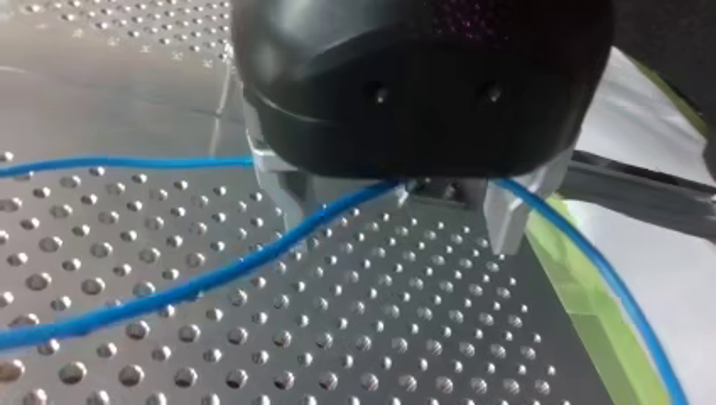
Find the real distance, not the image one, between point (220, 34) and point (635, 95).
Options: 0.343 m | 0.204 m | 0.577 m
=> 0.577 m
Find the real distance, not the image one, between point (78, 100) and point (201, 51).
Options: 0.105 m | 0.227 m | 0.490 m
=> 0.105 m
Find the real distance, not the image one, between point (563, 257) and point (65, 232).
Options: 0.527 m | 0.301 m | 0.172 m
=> 0.301 m
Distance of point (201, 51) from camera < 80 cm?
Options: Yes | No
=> Yes
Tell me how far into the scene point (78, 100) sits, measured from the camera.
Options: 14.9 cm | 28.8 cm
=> 28.8 cm
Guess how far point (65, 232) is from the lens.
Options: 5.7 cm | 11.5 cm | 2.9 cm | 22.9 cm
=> 22.9 cm
